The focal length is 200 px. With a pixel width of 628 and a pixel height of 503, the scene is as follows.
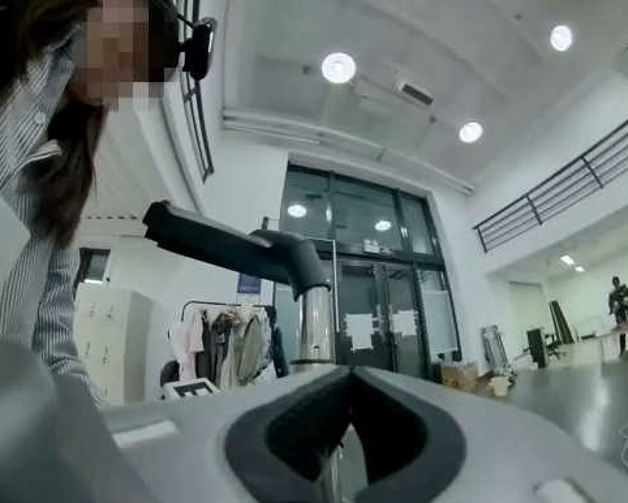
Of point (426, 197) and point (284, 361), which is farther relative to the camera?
point (426, 197)

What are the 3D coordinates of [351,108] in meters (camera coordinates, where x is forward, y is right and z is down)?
(3.508, 0.641, -2.904)

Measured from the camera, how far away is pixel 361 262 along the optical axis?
3.420 meters

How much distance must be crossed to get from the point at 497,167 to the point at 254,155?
579.7cm

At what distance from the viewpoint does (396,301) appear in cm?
323.9

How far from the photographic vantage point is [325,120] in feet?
12.497

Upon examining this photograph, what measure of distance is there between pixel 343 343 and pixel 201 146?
353.5 cm

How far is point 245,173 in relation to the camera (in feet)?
10.877

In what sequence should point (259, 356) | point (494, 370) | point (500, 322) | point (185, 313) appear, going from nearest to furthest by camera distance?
point (259, 356), point (185, 313), point (494, 370), point (500, 322)

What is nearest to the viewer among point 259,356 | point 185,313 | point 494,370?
point 259,356

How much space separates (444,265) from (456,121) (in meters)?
3.310

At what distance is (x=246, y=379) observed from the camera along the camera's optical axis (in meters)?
1.688

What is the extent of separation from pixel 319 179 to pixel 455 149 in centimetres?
349.5

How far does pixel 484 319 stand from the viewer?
308.8 centimetres

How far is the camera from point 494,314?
3221 mm

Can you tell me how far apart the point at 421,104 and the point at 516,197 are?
10.029ft

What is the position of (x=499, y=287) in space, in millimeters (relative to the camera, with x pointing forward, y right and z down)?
(3635, 4742, 844)

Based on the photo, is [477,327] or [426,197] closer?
[477,327]

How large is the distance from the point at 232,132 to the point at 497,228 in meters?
6.375

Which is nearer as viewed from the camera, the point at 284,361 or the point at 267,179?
the point at 284,361

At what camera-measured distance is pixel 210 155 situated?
2829 millimetres

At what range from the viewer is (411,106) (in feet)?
10.542

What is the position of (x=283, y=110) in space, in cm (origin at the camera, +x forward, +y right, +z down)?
(366.1, -70.9, -288.5)
